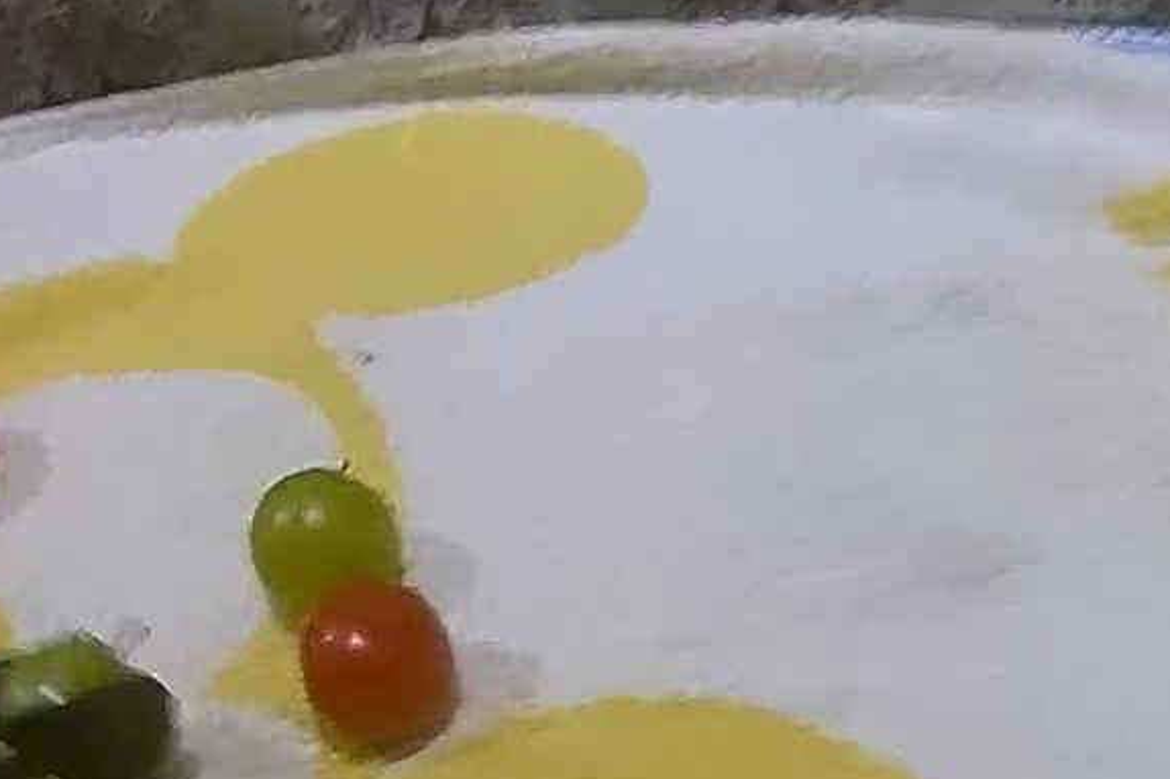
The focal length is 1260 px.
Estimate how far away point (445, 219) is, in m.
0.363
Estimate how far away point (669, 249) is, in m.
0.331
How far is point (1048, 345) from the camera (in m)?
0.269
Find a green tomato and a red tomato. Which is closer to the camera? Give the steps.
Green tomato: at (318, 529), depth: about 23.6 cm
Red tomato: at (376, 647), depth: about 21.1 cm
Compare the depths: 21.1 < 23.6
Closer to the camera: red tomato
